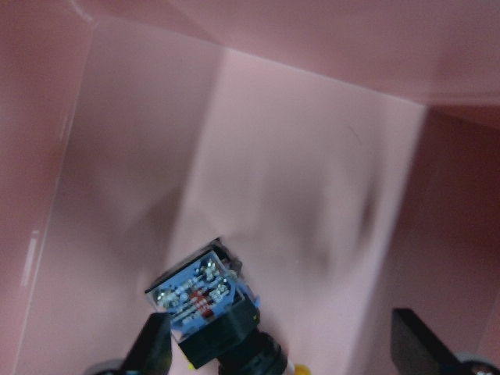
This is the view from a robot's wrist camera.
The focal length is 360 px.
What's the depth of the button near (208,312) in this frame?
A. 0.144 metres
B. 0.336 metres
C. 0.220 metres
D. 0.095 metres
A.
Is the button near (208,312) positioned to the left or right of the gripper in this frame?
A. left
B. right
A.
